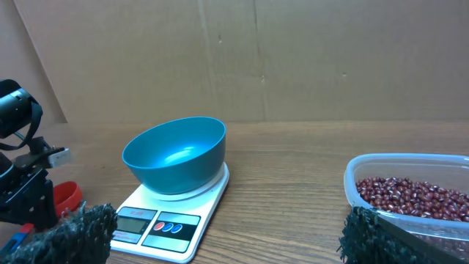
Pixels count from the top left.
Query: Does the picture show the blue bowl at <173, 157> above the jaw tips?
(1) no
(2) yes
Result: (2)
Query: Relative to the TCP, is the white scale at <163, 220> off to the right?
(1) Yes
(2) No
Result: (2)
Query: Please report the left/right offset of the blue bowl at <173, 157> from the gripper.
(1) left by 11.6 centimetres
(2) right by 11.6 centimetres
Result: (1)
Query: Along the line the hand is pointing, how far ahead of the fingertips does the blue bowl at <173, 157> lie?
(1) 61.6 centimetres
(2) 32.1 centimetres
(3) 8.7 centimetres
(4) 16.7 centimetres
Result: (2)
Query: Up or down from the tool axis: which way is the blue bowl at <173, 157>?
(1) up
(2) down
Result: (2)
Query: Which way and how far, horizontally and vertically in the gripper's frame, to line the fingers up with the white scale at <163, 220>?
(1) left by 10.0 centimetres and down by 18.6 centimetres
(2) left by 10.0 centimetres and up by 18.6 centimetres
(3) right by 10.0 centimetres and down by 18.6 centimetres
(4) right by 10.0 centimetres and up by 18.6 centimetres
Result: (1)
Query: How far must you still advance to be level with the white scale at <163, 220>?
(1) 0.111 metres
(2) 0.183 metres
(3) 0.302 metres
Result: (2)
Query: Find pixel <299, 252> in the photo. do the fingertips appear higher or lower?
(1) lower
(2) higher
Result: (2)
